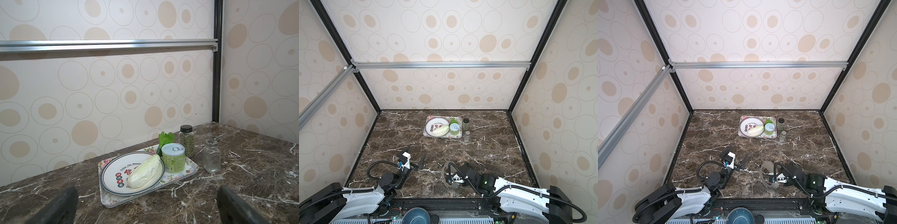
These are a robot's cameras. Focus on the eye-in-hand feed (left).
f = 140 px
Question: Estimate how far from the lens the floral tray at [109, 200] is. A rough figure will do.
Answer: ~35 cm

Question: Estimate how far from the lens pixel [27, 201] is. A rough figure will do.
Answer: ~38 cm

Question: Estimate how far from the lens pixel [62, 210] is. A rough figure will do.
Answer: ~8 cm

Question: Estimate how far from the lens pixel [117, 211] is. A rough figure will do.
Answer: ~33 cm

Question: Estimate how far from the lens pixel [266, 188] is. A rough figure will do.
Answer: ~35 cm

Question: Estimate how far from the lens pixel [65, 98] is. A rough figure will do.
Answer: ~54 cm

